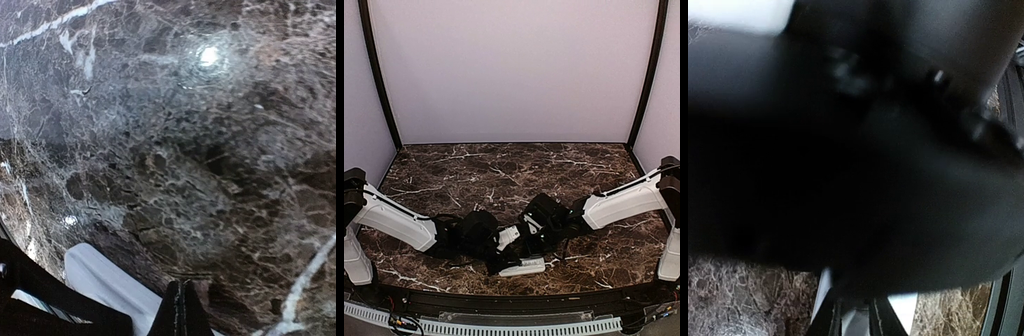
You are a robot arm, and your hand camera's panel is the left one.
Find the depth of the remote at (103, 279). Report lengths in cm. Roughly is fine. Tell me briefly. Depth: 11 cm.
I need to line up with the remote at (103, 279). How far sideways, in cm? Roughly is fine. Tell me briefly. Best guess: 4 cm left.
